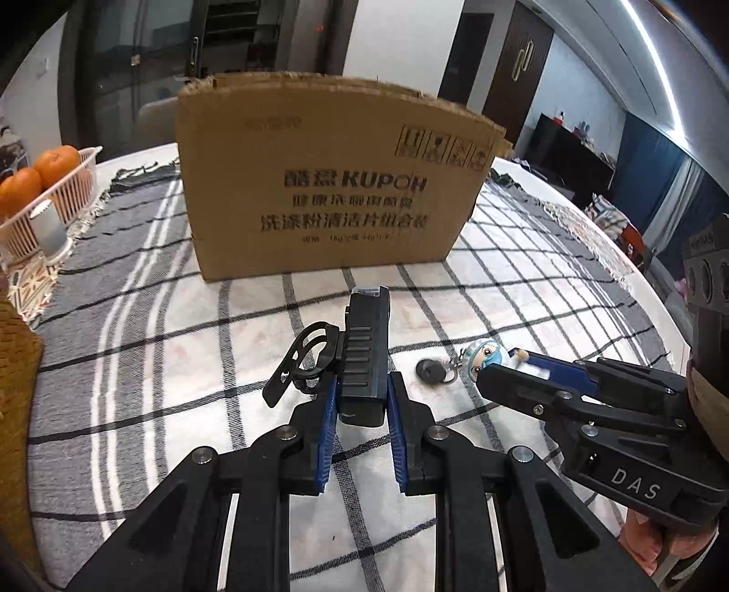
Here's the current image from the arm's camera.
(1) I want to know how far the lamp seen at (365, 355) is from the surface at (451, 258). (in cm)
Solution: 21 centimetres
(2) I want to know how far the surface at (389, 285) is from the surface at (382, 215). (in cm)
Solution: 6 centimetres
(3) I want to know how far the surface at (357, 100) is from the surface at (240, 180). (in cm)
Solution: 8 centimetres
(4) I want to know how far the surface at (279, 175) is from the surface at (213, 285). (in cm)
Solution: 11 centimetres
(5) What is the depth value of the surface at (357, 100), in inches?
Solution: 5 inches
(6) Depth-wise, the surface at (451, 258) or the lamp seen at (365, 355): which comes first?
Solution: the lamp seen at (365, 355)
